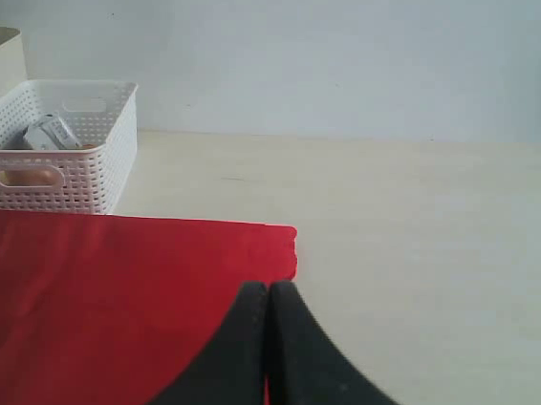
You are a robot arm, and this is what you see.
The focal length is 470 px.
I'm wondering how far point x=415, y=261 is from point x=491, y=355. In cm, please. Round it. Around 11 centimetres
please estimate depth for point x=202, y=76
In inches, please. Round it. Around 26 inches
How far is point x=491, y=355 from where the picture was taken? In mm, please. Around 365 millimetres
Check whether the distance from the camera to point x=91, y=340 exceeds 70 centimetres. No
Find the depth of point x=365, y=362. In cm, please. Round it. Around 35 centimetres
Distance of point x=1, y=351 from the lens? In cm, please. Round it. Around 34 centimetres
